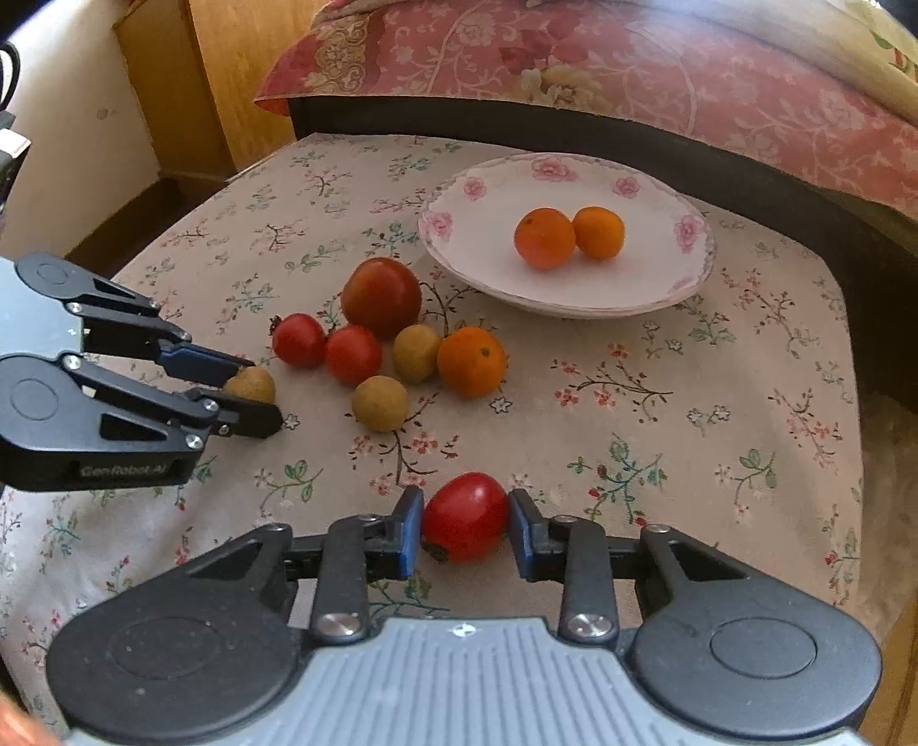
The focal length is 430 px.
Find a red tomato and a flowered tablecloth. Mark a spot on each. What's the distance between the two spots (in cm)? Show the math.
Red tomato: pixel (466, 515), depth ≈ 13.2 cm
Flowered tablecloth: pixel (689, 414), depth ≈ 18.9 cm
Gap across the image ≈ 11.4 cm
Depth gap = 18.9 − 13.2 = 5.7 cm
Total distance = √(gap across the image² + depth gap²) = √(11.4² + 5.7²) = 12.7 cm
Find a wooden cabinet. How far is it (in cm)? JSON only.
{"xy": [230, 86], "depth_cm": 58.3}
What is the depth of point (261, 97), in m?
0.394
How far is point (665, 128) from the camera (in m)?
0.270
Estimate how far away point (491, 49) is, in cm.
29.5
